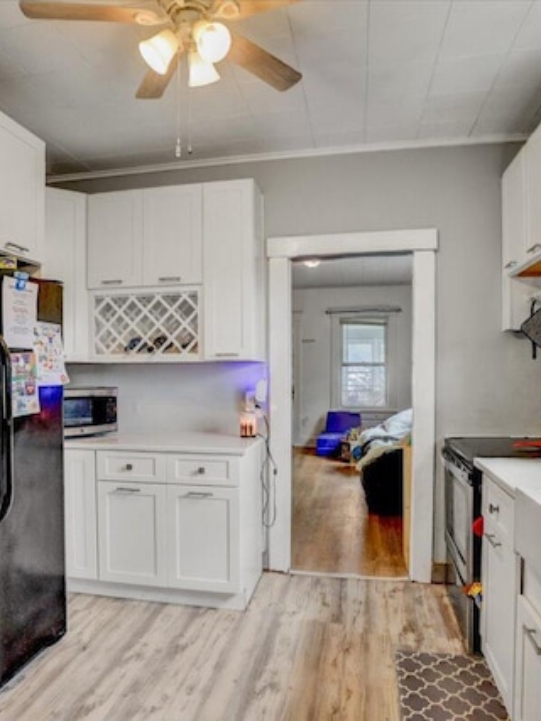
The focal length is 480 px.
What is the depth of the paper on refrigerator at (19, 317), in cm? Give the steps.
Edges: (19, 279), (17, 348)
Physical size: about 27.3 cm
Size in the image = sqrt((19 - 17)^2 + (348 - 279)^2) = 69 px
Depth = focal length * physical size / size in the image = 480 * 27.3 / 69 = 189.9 cm
